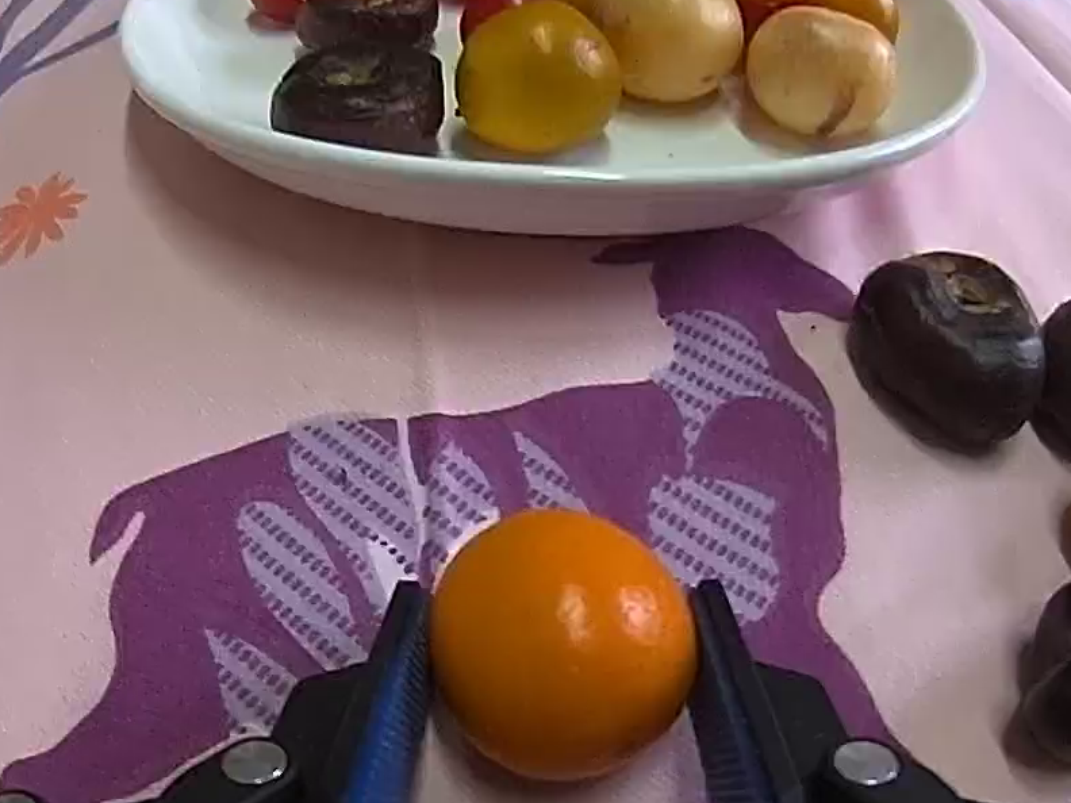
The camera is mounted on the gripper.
1. Want the white plate at (764, 168) farther from the image centre? Push it from which side, right or left?
Left
2. The white plate at (764, 168) would linger in the frame longest under a pan in which direction, right or left?
Right
